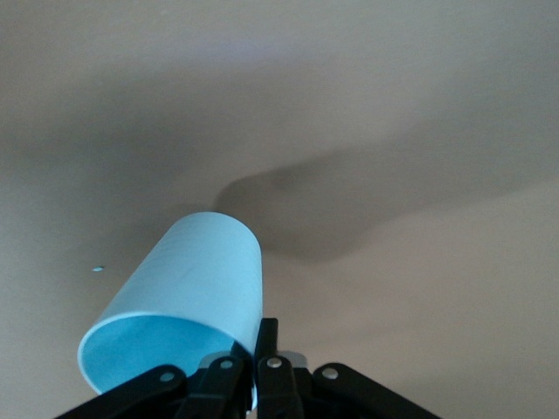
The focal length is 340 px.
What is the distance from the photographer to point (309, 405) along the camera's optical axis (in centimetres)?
10.7

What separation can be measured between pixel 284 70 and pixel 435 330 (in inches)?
9.37

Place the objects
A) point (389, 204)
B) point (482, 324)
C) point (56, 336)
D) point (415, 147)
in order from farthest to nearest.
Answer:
point (56, 336), point (482, 324), point (389, 204), point (415, 147)

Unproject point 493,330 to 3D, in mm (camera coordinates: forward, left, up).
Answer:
(278, -175, -99)

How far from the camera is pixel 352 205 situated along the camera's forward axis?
0.22 metres

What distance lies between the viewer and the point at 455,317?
0.890 ft

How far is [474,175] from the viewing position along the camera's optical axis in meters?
0.21

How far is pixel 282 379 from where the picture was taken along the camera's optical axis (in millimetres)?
106

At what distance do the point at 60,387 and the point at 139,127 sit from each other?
301mm

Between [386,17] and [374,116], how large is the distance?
1.95 inches

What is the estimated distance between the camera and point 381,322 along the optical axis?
278 mm

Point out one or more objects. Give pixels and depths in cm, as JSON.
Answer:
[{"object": "paler blue cup", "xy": [179, 306], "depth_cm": 12.5}]

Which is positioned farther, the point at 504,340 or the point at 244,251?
the point at 504,340

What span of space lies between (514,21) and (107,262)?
29.5 centimetres

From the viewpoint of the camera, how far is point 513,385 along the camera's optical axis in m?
0.31

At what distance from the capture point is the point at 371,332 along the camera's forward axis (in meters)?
0.28

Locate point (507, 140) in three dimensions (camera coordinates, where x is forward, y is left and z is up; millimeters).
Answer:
(197, -133, 41)

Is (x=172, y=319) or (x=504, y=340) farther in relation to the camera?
(x=504, y=340)
